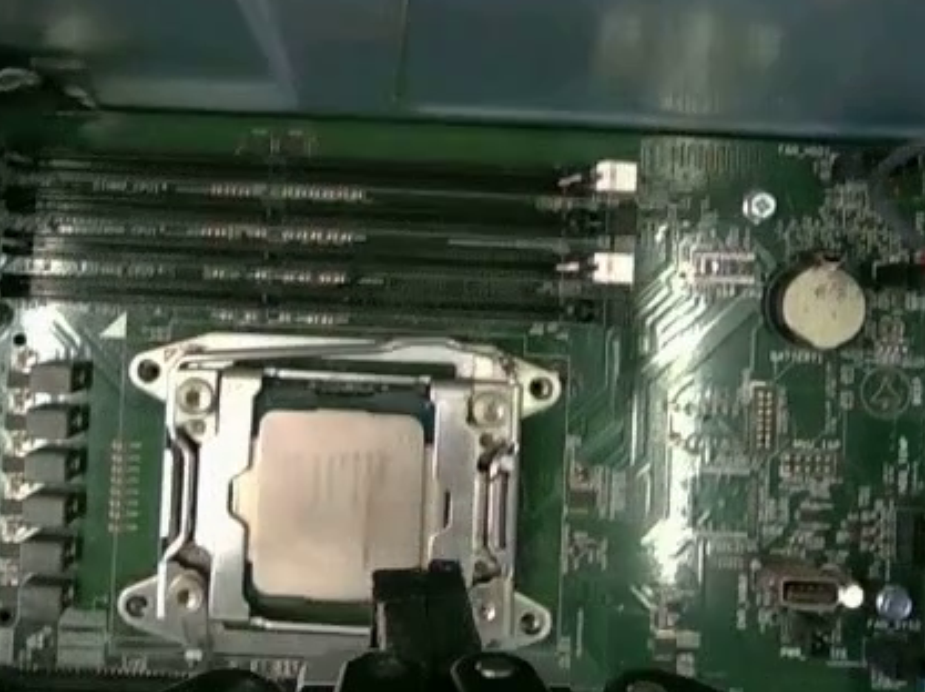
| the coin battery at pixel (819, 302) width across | 2.2 centimeters. |
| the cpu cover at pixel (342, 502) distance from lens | 20.3 centimeters. |
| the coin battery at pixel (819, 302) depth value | 20.8 centimeters. |
